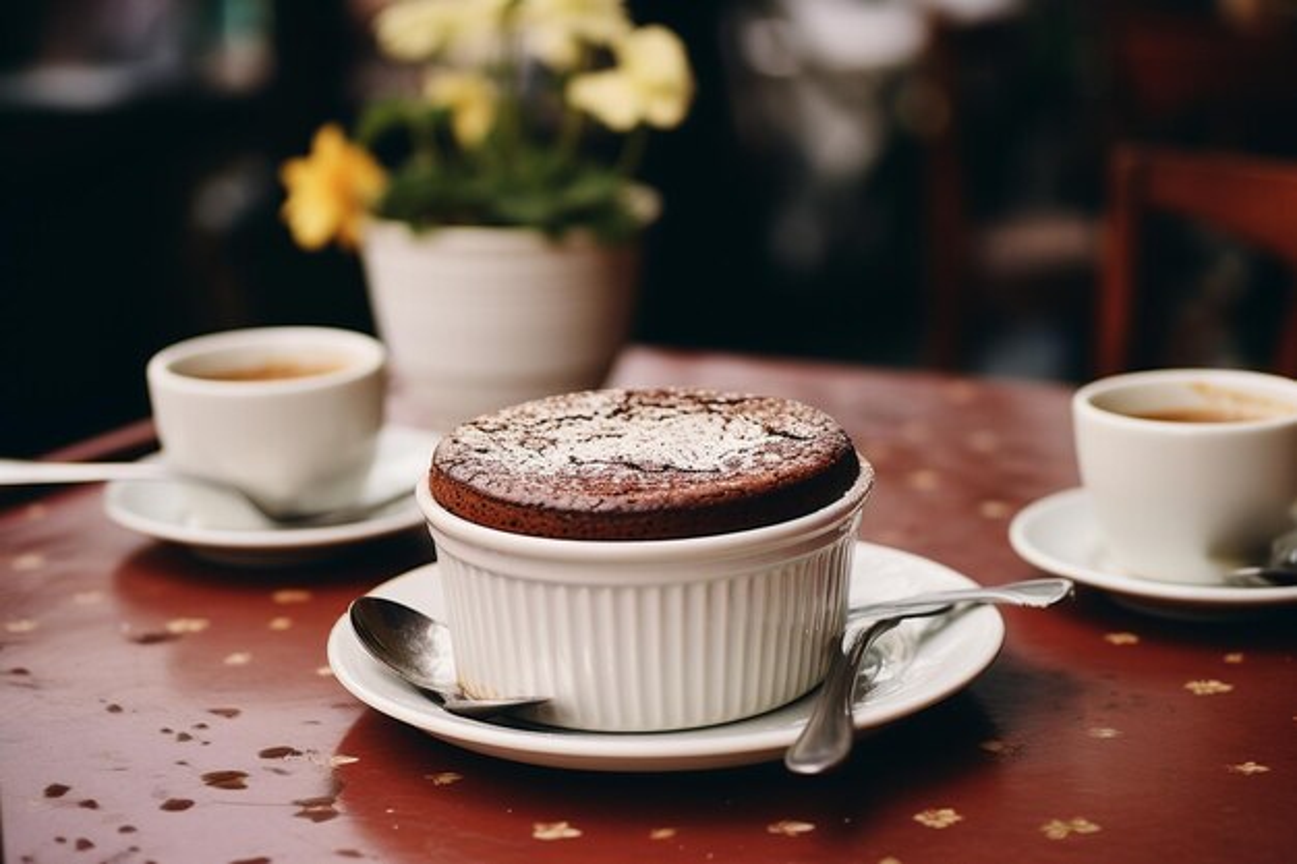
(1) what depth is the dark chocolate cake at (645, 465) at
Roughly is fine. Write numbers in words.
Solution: sixty centimetres
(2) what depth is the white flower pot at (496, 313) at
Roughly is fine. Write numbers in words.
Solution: eighty-six centimetres
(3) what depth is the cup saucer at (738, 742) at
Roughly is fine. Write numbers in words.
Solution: fifty-six centimetres
